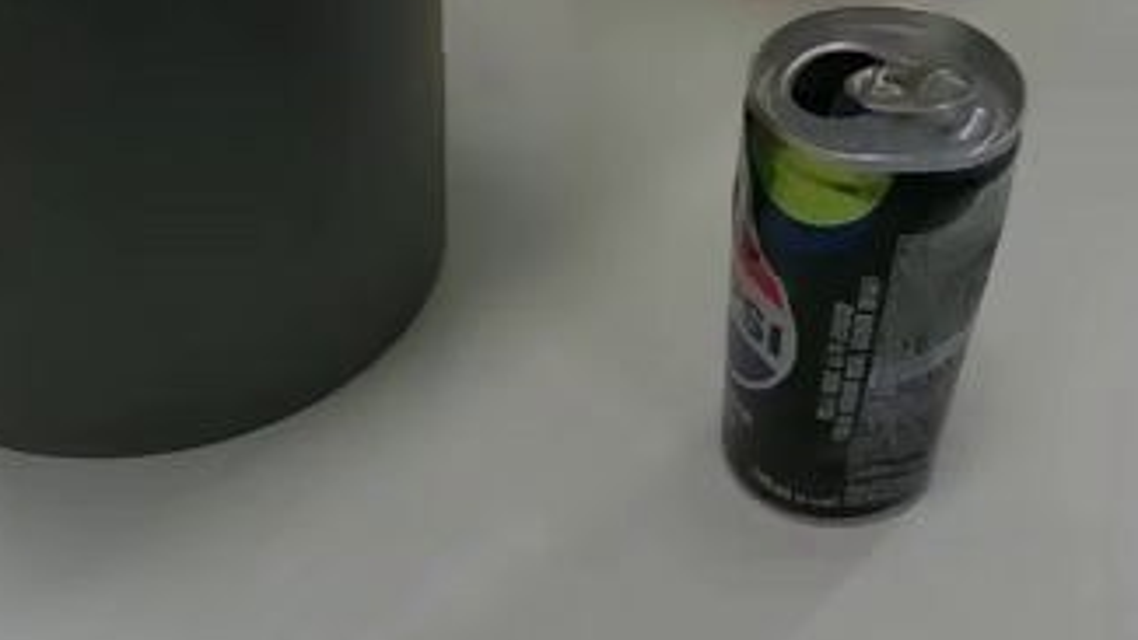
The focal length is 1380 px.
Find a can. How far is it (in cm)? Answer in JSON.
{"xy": [873, 194], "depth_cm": 24.7}
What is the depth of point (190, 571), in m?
0.315
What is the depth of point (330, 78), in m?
0.281
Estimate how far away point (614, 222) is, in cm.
38.9
